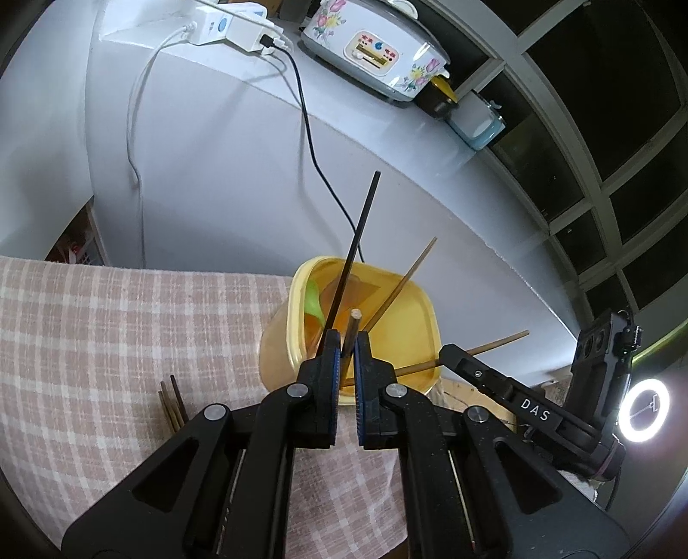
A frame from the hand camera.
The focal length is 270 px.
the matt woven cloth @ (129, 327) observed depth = 19.9 centimetres
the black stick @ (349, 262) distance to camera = 21.1 centimetres
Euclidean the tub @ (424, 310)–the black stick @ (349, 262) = 9.8 centimetres
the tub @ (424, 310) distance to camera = 25.4 centimetres
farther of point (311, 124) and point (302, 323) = point (311, 124)
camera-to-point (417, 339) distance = 25.1 centimetres
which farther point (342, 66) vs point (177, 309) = point (342, 66)
